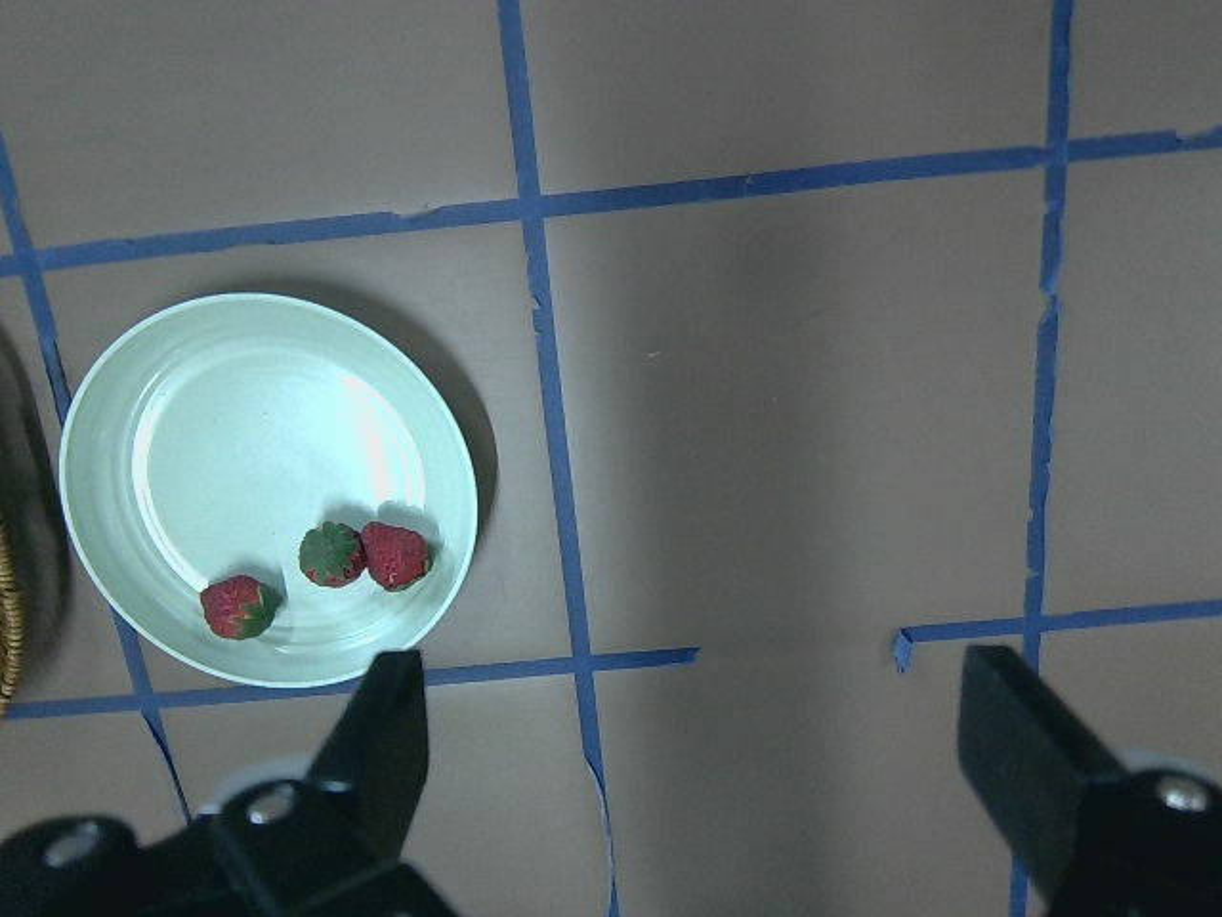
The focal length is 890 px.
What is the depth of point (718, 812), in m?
0.51
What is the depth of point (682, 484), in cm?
44.8
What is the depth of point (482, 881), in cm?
52.0
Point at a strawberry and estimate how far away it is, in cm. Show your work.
Location: (396, 553)
Opposite edges: (390, 525), (405, 586)
Size in the image = sqrt((405 - 390)^2 + (586 - 525)^2) = 63 px
Physical size ≈ 3.0 cm
Depth = focal length * physical size / size in the image = 890 * 3.0 / 63 = 42.4 cm
